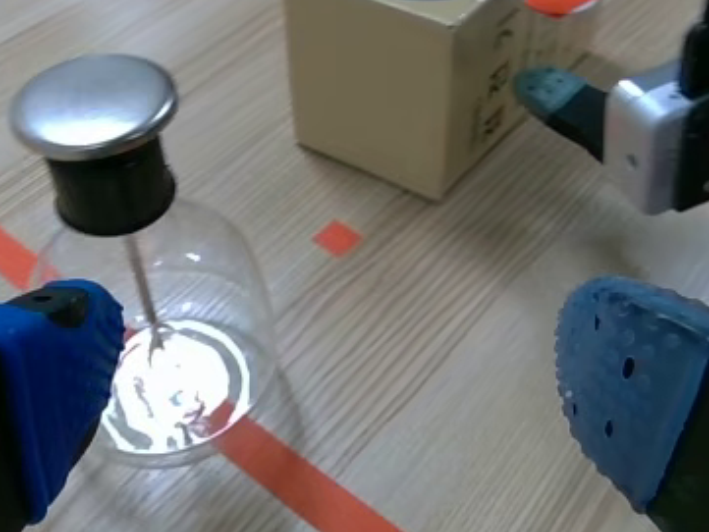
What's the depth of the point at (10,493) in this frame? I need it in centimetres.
9.7
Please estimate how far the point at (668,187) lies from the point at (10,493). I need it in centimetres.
24.7
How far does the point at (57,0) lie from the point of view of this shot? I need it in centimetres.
56.5
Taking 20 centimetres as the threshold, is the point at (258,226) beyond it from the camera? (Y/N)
Y
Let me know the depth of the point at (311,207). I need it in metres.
0.409
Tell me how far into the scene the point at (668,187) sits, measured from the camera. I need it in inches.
11.0
